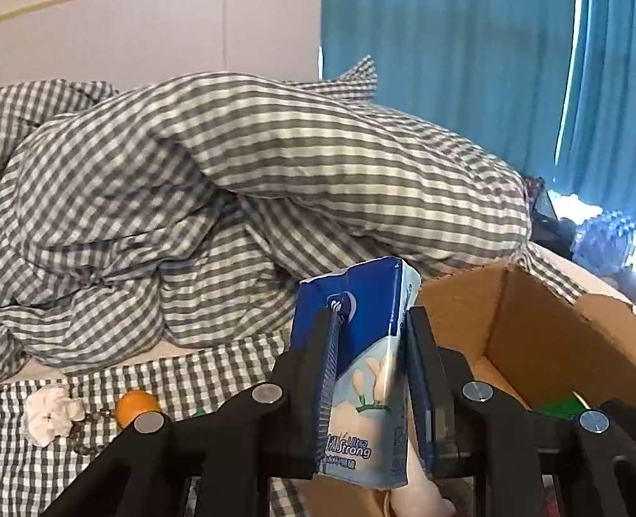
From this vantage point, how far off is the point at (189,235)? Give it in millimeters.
approx. 448 millimeters
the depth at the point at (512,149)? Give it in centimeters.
approx. 190.0 centimeters
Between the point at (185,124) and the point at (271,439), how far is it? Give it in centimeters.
approx. 35.2 centimeters
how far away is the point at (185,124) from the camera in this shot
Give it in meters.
approx. 0.358 meters
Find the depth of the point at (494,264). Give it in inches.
approx. 14.9 inches
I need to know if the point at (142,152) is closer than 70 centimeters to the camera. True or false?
true
